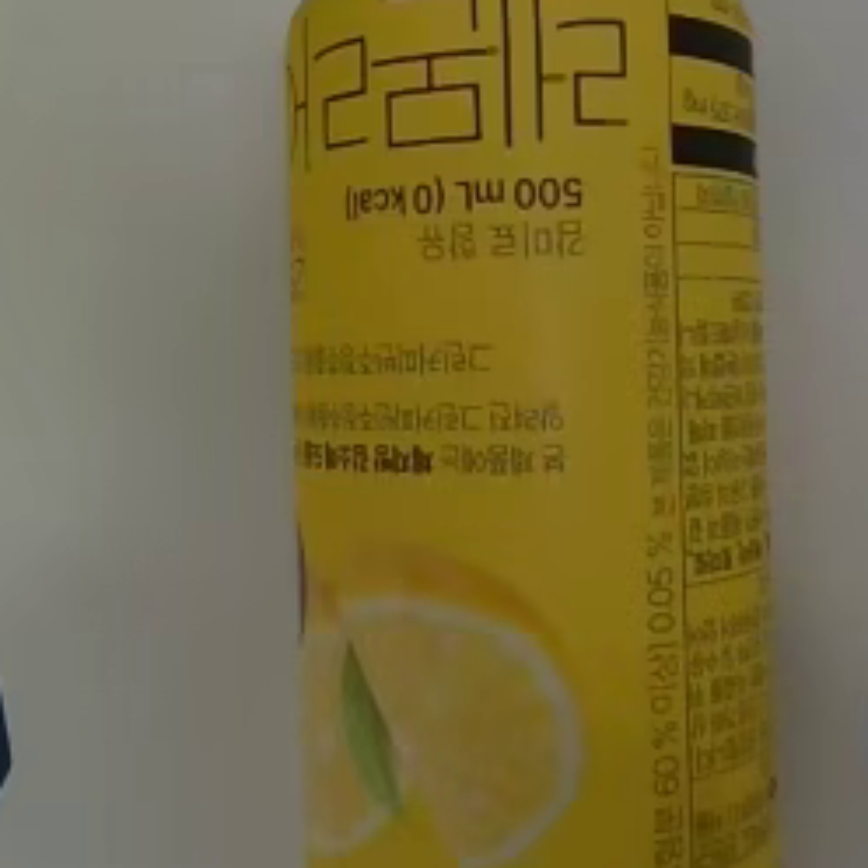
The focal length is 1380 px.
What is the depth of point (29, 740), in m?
0.244
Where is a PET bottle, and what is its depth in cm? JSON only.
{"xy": [512, 575], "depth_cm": 15.9}
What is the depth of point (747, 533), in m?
0.172
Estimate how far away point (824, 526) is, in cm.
21.1
